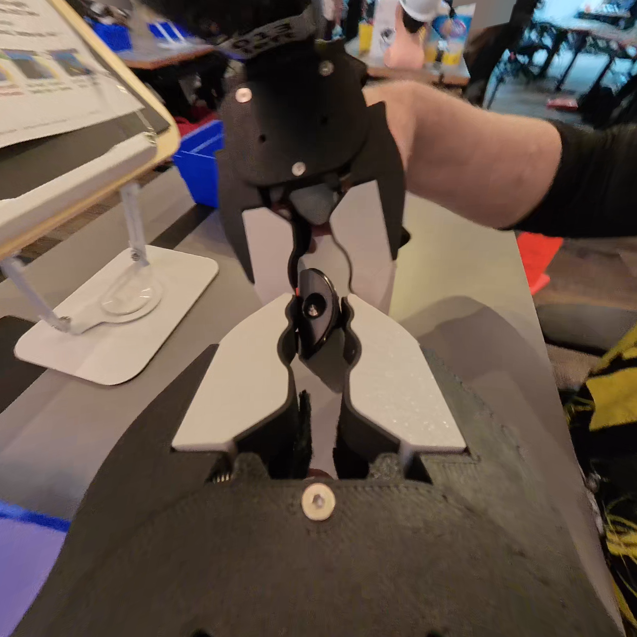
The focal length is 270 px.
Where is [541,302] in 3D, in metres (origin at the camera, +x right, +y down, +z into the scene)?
(1.216, -0.090, 1.459)

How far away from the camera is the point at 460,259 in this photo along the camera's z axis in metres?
0.45

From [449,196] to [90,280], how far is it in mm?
482

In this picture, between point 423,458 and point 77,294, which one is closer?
point 423,458

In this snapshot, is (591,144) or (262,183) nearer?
(262,183)

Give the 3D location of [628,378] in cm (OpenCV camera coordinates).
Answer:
(30.5, 5.9, 26.3)

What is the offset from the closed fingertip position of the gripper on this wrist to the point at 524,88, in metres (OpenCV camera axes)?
(3.277, -3.652, 4.105)

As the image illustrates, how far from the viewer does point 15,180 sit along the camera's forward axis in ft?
0.69

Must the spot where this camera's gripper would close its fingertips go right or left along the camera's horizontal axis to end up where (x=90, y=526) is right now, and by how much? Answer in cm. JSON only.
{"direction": "left", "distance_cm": 4.3}

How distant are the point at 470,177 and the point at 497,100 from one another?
17.111ft

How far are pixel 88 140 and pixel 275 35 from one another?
264 mm

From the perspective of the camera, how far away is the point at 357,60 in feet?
0.39

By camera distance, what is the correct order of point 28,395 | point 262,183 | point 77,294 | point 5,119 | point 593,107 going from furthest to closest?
1. point 593,107
2. point 77,294
3. point 28,395
4. point 5,119
5. point 262,183

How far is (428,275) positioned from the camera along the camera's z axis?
427 mm

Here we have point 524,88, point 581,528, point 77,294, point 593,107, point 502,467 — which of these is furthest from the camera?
point 524,88

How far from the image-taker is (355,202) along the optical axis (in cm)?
13.5

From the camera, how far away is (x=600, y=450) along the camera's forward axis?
0.25 m

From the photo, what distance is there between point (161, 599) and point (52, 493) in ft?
1.02

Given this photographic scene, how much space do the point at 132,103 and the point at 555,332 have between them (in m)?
0.59

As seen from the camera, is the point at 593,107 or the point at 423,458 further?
the point at 593,107

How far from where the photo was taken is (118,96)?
0.29 metres

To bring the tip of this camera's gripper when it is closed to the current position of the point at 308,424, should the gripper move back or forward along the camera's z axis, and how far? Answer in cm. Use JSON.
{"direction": "forward", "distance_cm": 13.1}

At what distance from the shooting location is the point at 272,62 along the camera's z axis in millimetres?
121

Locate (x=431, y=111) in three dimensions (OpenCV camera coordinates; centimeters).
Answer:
(8.1, -14.8, 19.1)

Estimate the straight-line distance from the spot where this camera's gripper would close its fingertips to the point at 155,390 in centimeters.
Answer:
25.6

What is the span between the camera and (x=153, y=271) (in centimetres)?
40.8

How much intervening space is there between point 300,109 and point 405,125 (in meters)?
0.09
